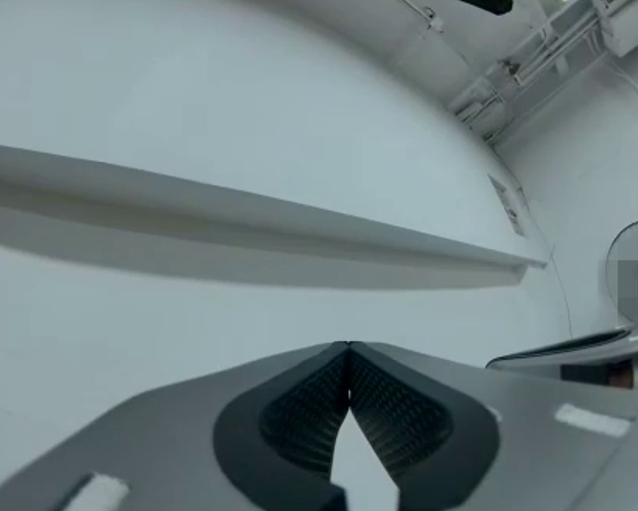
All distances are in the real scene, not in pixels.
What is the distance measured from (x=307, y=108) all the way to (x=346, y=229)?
18.12 inches

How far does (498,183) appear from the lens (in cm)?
170.0

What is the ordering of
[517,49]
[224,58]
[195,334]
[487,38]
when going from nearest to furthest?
[195,334] → [224,58] → [517,49] → [487,38]

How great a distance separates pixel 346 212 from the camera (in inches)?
24.59

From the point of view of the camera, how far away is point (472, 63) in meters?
1.56

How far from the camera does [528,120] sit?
1839mm

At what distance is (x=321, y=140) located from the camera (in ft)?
2.30

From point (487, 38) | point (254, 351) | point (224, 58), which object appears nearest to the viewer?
point (254, 351)

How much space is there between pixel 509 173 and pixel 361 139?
2.47m

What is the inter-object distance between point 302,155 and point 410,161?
0.57 m

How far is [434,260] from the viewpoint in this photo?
40.68 inches

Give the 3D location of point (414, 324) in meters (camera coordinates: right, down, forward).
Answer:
(0.353, 0.268, 0.825)

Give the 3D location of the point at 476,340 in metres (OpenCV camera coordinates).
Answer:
(0.755, 0.436, 0.971)

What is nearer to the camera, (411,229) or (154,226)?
(154,226)

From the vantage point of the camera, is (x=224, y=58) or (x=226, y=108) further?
(x=224, y=58)

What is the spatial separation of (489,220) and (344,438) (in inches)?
53.05

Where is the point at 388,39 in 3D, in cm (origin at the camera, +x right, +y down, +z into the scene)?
(49.7, -169.2, 134.4)

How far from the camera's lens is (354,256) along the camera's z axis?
81.4 centimetres

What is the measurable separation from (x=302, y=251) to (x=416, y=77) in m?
2.03

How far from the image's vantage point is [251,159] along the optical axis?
544 millimetres

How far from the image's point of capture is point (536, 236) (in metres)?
1.73

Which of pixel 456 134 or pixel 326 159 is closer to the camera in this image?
pixel 326 159

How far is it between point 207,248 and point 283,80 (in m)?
0.67
